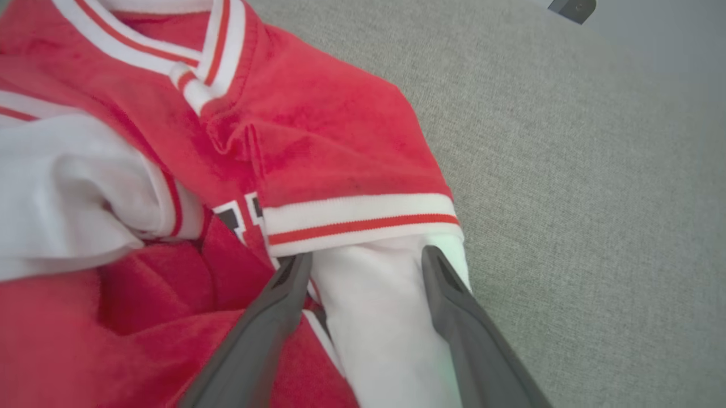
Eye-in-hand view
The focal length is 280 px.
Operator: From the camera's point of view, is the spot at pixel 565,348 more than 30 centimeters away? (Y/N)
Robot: N
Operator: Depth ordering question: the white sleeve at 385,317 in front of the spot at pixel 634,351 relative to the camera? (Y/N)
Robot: Y
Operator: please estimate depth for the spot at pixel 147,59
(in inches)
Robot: The spot at pixel 147,59 sits about 4.6 inches away.
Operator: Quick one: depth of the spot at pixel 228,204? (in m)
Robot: Looks like 0.095 meters.
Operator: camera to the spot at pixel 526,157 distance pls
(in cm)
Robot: The spot at pixel 526,157 sits about 16.4 centimeters away.
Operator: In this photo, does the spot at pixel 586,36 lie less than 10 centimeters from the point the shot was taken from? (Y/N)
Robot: N
